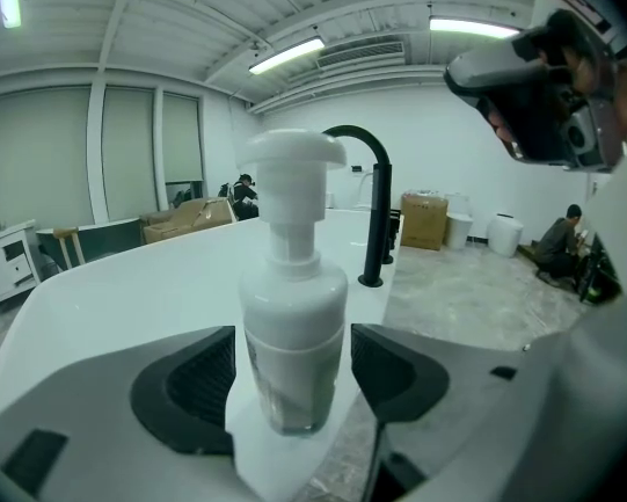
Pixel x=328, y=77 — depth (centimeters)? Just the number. 212
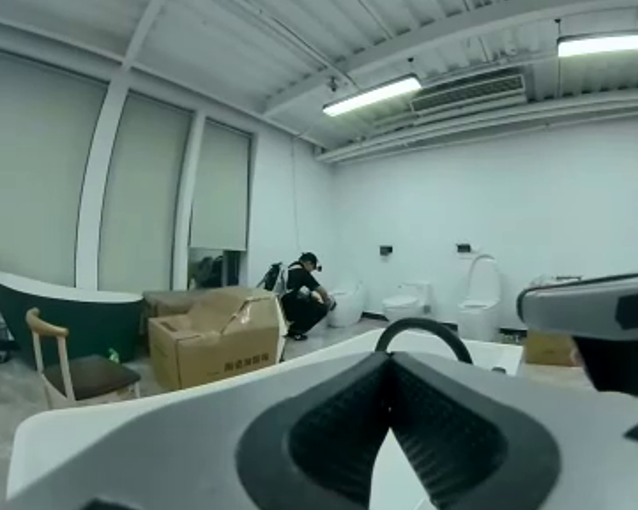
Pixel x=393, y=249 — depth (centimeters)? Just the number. 374
